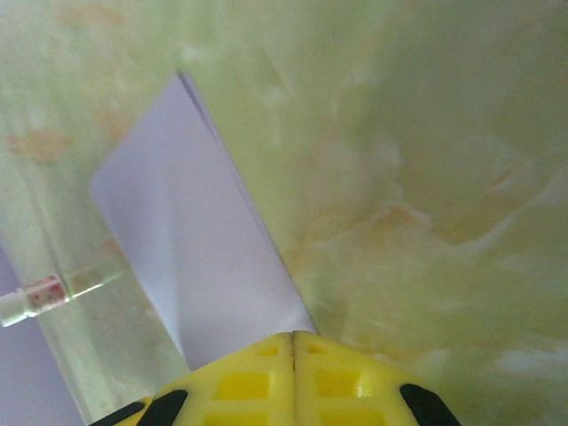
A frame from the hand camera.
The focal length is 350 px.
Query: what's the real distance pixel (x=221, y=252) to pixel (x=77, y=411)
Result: 720 mm
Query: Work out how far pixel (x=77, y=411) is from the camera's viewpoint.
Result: 633 mm
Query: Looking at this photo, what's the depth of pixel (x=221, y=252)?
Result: 121 mm
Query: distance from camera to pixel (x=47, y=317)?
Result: 469 mm
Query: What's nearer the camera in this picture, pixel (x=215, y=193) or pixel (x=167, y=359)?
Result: Pixel (x=215, y=193)
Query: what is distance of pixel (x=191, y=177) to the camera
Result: 119 mm
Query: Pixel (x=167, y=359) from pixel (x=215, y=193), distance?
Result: 131 mm
